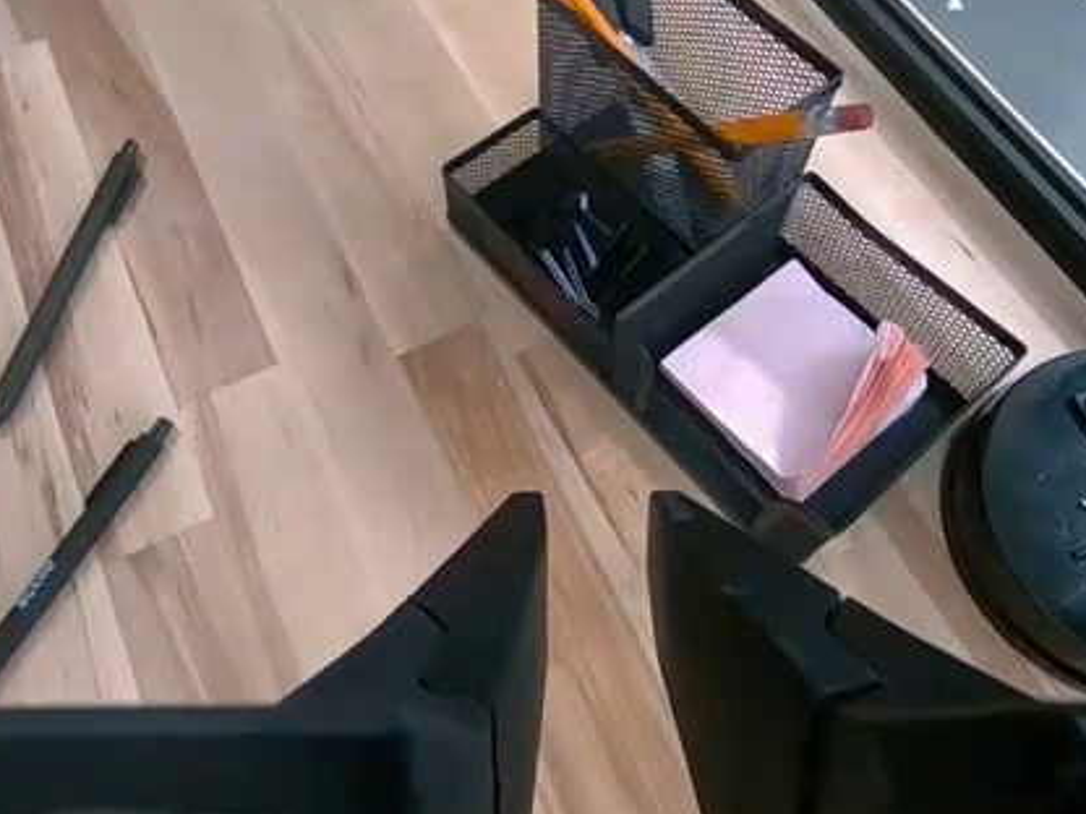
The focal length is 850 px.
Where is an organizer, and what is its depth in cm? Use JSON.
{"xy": [526, 165], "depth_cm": 36.4}
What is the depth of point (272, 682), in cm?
29.1
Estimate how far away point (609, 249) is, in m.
0.347
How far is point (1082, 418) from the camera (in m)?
0.300
